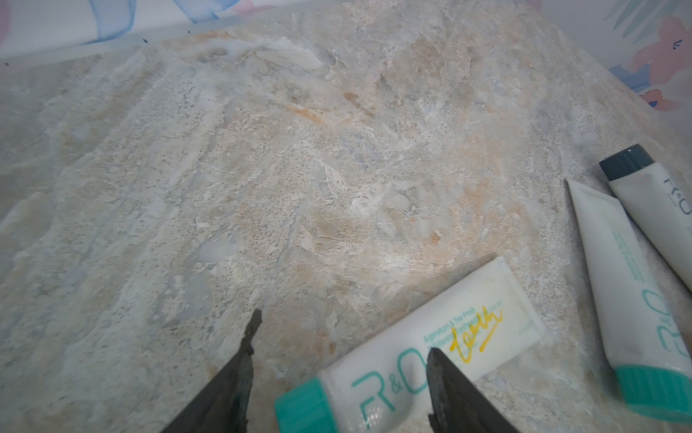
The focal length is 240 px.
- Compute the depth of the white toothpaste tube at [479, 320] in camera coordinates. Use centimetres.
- about 12.8 centimeters
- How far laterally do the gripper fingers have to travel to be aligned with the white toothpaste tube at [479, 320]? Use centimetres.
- right 7.3 centimeters
